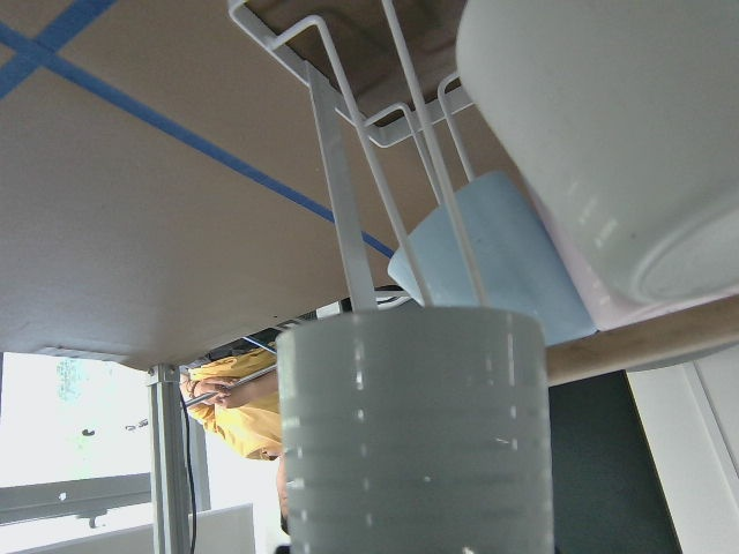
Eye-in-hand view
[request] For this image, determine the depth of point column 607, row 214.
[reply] It's roughly 12 cm from the lens.
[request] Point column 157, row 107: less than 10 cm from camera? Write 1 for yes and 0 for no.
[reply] 0
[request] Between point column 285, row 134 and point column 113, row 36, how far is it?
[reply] Looks like 10 cm.
